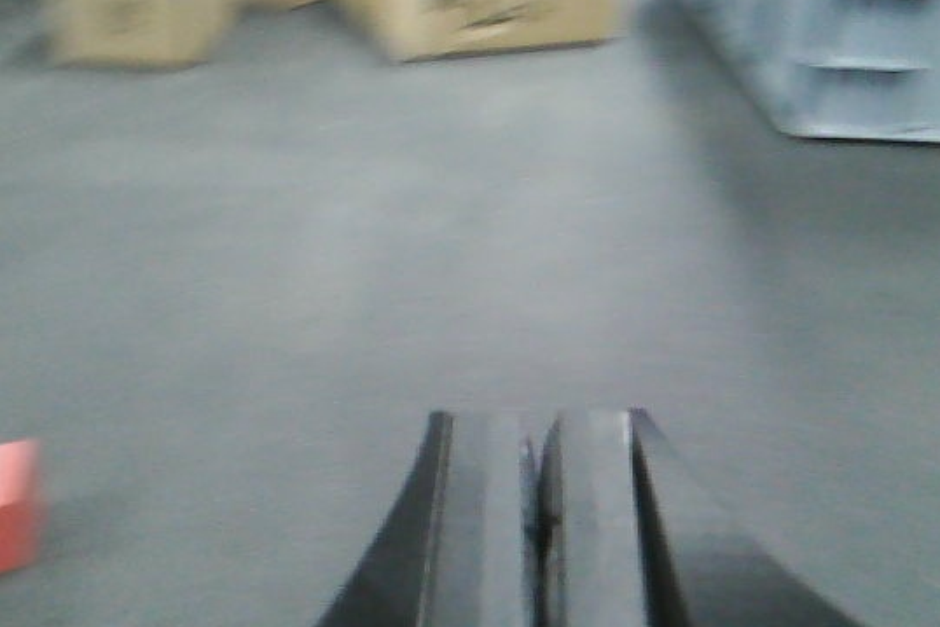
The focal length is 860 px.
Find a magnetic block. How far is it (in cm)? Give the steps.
Location: (0, 503)
Opposite edges: (5, 444), (5, 571)
Size in the image = 571 − 444 = 127 px
True size ≈ 4.7 cm
Distance from the camera = focal length × true size / size in the image = 860 × 4.7 / 127 = 31.8 cm
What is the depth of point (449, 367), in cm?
45.1
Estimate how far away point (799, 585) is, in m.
0.08
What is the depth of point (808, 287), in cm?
53.9
